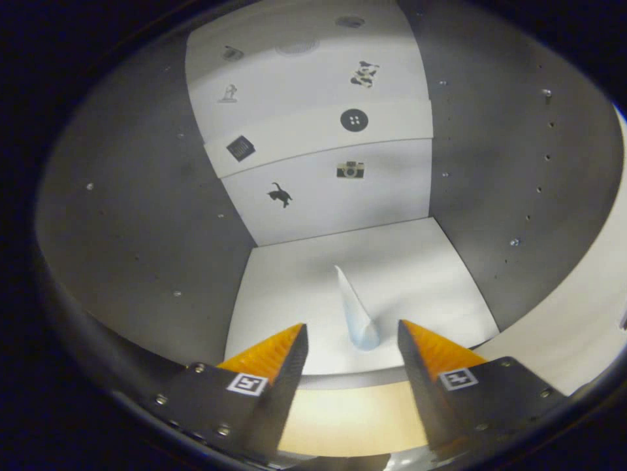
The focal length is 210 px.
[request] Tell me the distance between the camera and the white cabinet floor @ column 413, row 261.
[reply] 273 millimeters
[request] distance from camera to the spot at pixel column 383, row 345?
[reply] 197 millimeters
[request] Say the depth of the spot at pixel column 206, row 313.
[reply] 236 millimeters
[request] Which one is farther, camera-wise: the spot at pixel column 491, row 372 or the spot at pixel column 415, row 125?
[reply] The spot at pixel column 415, row 125
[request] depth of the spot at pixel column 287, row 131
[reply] 288 millimeters
